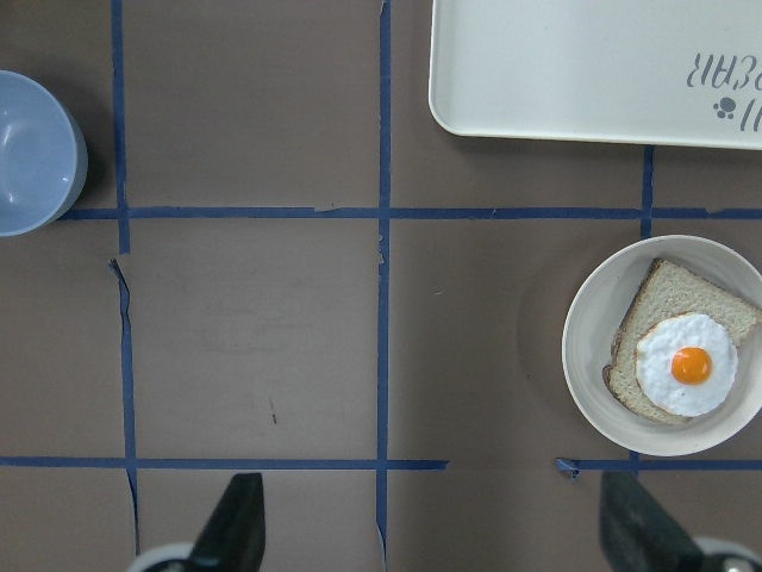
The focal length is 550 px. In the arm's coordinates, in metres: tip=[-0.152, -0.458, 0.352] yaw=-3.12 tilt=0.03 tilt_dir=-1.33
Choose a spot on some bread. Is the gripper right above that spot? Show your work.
Bread: at (670, 291)
Where the gripper would land: (400, 318)
Offset right in the picture ≈ 0.243 m
Offset up in the picture ≈ 0.025 m
Picture right, in the arm's axes = (cos(yaw), sin(yaw)) = (cos(-3.12), sin(-3.12)) = (-1.000, -0.022)
Picture up, in the arm's axes = (-sin(yaw), cos(yaw)) = (0.022, -1.000)
Move = offset right × picture right + offset up × picture up = 0.243 × (-1.000, -0.022) + 0.025 × (0.022, -1.000) = (-0.242, -0.030) m
New position = tip + move = (-0.152, -0.458) + (-0.242, -0.030) = (-0.394, -0.488) m
Length of the move = √((-0.242)² + (-0.030)²) = 0.244 m
Lined up (within 0.02 m)? 0.244 ≥ 0.02, so no
